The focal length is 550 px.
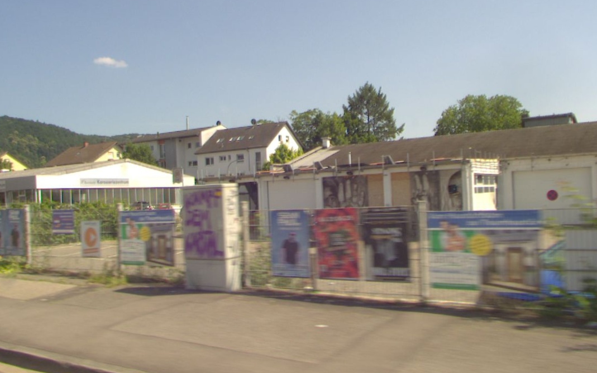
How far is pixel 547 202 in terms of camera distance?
30.6 metres

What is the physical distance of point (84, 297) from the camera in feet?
24.2

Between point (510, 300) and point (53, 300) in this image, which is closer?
point (510, 300)

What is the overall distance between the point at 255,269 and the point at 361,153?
111ft

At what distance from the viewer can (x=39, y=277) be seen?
30.1ft

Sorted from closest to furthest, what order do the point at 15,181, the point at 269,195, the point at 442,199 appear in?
the point at 442,199
the point at 269,195
the point at 15,181

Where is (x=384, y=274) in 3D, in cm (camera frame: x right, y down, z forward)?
(102, 101, 655)

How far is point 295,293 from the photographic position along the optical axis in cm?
715

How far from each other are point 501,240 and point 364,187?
72.0ft

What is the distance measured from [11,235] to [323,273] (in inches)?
267

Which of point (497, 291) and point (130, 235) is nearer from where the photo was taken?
point (497, 291)

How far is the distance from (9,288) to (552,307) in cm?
773

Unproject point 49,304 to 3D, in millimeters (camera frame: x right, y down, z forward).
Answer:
(-3292, 1495, 7128)

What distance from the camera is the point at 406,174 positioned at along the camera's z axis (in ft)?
87.6

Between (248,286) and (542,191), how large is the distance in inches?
1069

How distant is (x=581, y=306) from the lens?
566 centimetres

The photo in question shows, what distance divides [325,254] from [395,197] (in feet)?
67.2

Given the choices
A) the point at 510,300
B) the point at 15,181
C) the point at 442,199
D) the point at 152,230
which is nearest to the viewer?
the point at 510,300

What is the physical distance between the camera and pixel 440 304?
1095 centimetres

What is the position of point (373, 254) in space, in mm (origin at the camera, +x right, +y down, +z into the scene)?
(903, 788, 6628)

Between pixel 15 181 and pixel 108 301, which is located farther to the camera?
pixel 15 181

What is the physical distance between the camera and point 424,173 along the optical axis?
26266mm

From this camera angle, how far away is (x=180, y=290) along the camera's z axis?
7.68 metres
